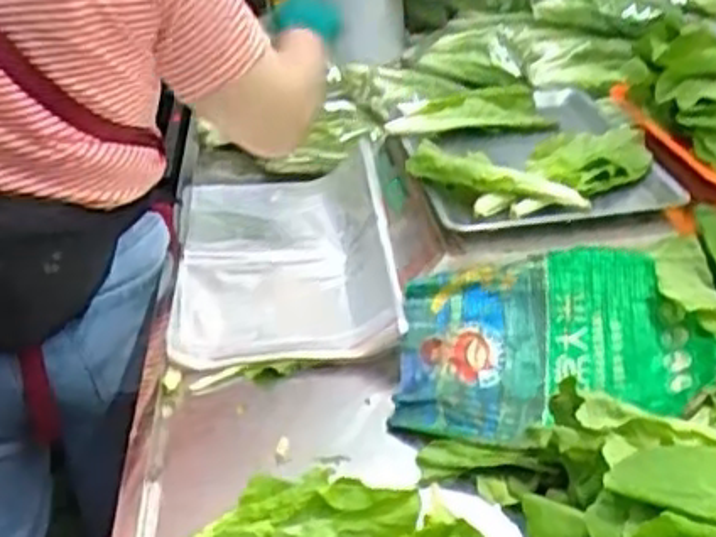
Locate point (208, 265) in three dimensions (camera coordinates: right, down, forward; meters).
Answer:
(-0.160, -0.003, 1.095)

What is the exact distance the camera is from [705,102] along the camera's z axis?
1074mm

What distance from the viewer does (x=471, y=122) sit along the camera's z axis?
1081 millimetres

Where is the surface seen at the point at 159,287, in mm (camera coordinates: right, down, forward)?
(-221, 22, 1135)

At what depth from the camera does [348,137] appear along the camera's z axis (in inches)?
49.21

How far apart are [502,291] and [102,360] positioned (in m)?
0.431

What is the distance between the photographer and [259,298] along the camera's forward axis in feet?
3.555

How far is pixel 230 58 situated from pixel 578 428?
2.012 feet

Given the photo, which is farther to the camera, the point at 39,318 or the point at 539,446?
the point at 39,318

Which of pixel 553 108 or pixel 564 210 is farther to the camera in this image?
pixel 553 108

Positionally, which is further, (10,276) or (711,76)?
(711,76)

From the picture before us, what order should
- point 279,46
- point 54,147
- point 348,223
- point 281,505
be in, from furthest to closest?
point 348,223, point 279,46, point 54,147, point 281,505

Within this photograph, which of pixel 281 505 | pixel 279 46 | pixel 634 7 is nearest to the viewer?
pixel 281 505

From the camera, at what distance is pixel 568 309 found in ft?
3.071

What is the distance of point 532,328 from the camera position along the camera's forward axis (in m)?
0.927

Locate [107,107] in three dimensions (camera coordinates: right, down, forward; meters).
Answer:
(-0.257, -0.165, 1.043)

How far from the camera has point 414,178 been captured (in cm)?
104.9

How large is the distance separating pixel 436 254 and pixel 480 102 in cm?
22.6

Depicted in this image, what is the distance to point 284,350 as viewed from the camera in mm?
968

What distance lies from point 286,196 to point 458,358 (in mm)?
405

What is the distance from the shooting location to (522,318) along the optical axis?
36.70 inches

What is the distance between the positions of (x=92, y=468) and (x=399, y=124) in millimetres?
538

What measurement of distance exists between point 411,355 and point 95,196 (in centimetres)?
35.7
